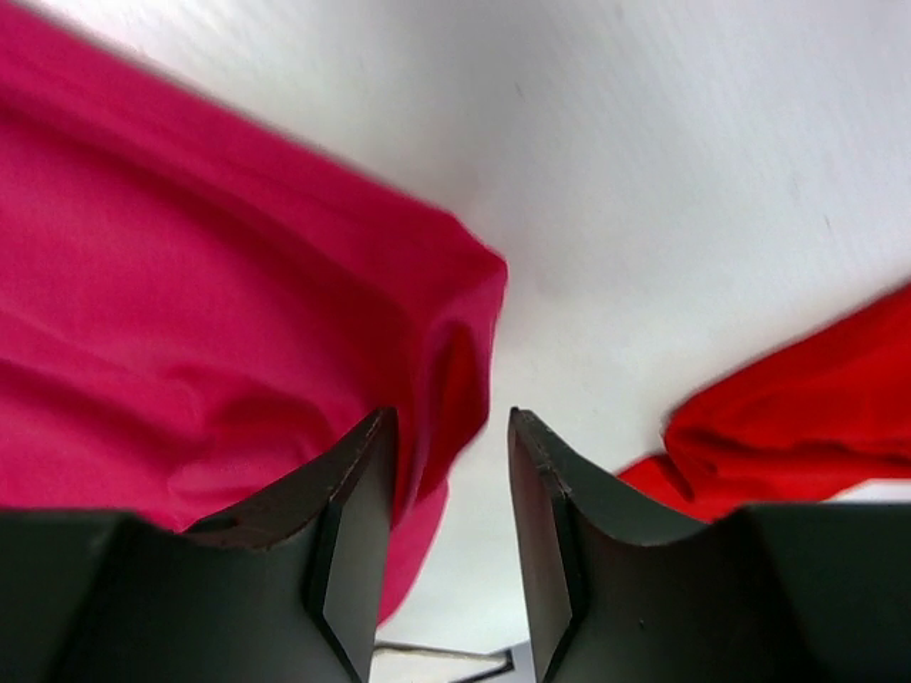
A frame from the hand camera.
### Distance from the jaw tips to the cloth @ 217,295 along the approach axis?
Looks like 23 mm.

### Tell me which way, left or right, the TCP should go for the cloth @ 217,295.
Hmm, left.

